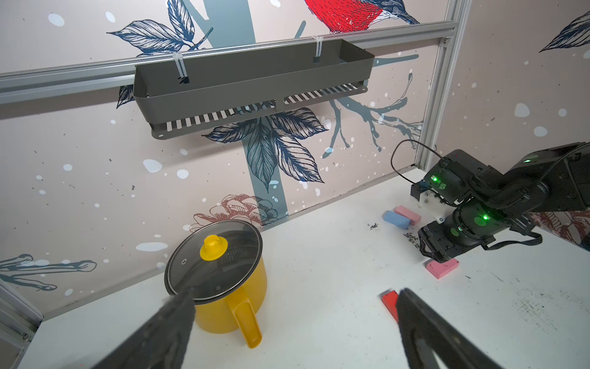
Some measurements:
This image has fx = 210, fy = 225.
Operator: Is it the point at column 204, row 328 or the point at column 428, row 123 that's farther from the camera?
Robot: point at column 428, row 123
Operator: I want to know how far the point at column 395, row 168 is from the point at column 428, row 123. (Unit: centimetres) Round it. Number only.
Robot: 18
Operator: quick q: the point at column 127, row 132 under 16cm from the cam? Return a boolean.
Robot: false
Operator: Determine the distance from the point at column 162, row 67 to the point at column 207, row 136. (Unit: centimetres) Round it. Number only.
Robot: 16
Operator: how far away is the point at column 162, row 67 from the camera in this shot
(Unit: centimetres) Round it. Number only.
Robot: 35
